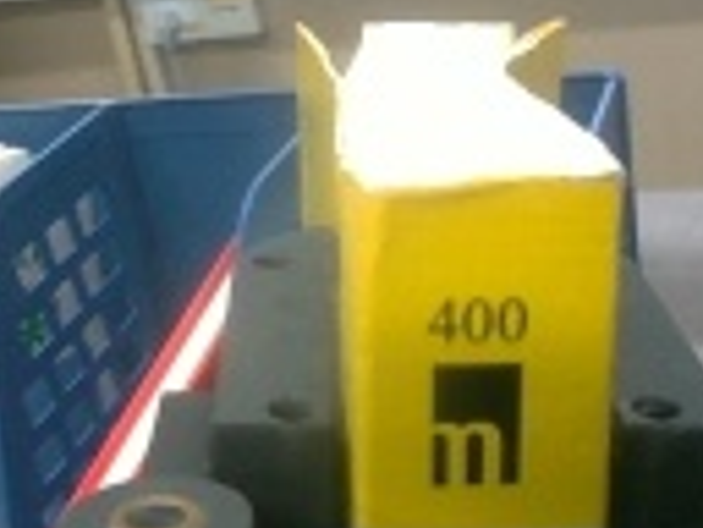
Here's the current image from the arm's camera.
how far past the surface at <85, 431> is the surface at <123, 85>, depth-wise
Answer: 137.7 centimetres farther.
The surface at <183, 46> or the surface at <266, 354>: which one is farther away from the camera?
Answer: My answer is the surface at <183, 46>.
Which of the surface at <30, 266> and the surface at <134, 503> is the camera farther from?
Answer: The surface at <30, 266> is more distant.
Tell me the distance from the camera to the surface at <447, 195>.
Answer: 7.0 centimetres.
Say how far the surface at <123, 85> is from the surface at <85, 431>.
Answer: Looks like 143.5 centimetres.
